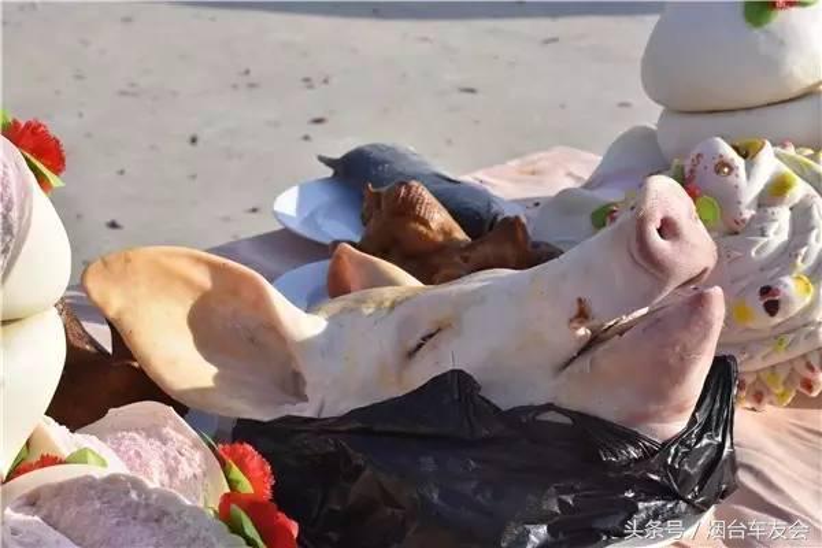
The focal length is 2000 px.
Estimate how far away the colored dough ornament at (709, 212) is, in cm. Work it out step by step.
Edge pixels: (701, 195), (715, 229)
Actual size ≈ 3.0 cm
Size in the image = √((715 − 701)² + (229 − 195)²) = 37 px
Depth = focal length × actual size ÷ size in the image = 2000 × 3.0 ÷ 37 = 162.2 cm
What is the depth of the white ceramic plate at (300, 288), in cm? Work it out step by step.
Edge pixels: (272, 283), (327, 283)
Actual size ≈ 5.2 cm
Size in the image = 327 − 272 = 55 px
Depth = focal length × actual size ÷ size in the image = 2000 × 5.2 ÷ 55 = 189.1 cm
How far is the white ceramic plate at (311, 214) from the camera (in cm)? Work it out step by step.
Edge pixels: (272, 210), (360, 210)
Actual size ≈ 9.7 cm
Size in the image = 360 − 272 = 88 px
Depth = focal length × actual size ÷ size in the image = 2000 × 9.7 ÷ 88 = 220.5 cm
